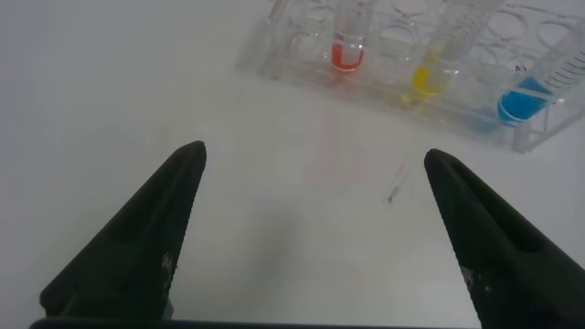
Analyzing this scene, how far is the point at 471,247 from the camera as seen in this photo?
0.293ft

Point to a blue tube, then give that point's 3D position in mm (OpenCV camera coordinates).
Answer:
(539, 87), at (180, -58, 212)

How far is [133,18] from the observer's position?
33.4 centimetres

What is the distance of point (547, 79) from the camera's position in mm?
204

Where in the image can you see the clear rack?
[303,57]

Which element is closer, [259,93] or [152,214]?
[152,214]

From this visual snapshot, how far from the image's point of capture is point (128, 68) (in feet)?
1.01

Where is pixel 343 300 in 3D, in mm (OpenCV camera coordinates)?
(39, 97, 217)

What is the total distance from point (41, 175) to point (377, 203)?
0.30m

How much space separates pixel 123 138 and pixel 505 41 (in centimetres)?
39.1

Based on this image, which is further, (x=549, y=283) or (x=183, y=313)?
(x=183, y=313)

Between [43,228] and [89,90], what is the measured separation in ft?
0.46

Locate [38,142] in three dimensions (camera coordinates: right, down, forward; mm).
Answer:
(-239, -24, 278)

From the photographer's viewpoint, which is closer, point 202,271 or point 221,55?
point 202,271

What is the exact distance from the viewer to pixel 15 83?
30.6 centimetres

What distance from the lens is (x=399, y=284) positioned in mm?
220

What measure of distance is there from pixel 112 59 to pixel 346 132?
0.843ft

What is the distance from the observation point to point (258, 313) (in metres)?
0.22

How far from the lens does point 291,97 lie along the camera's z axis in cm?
28.5
